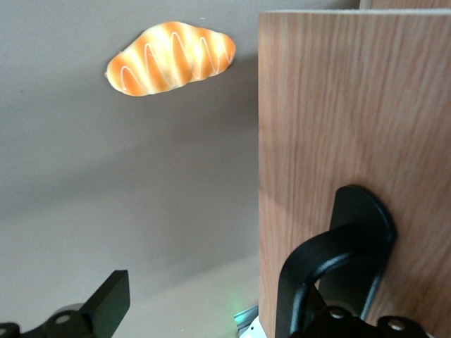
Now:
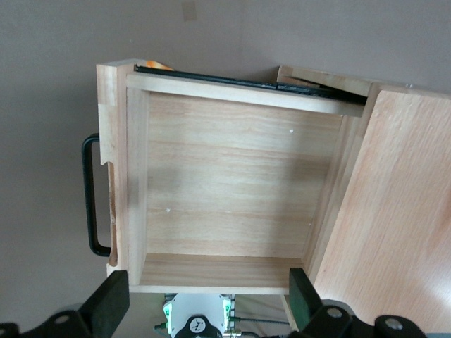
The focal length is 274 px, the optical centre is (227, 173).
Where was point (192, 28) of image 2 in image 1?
out of view
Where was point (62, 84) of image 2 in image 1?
[17, 107]
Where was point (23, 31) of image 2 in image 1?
out of view
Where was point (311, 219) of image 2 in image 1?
out of view
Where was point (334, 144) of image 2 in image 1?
out of view
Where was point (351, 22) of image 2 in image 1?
out of view
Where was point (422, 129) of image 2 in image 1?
out of view
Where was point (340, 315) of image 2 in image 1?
on the gripper
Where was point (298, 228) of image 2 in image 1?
out of view
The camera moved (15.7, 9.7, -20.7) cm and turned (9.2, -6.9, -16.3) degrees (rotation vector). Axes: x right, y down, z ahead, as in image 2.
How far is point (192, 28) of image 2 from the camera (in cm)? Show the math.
Same point in image 1: out of view, so can't triangulate
Depth by eye ~ 50.2 cm
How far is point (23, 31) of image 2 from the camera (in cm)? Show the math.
Same point in image 1: out of view, so can't triangulate
Depth by eye ~ 47.5 cm
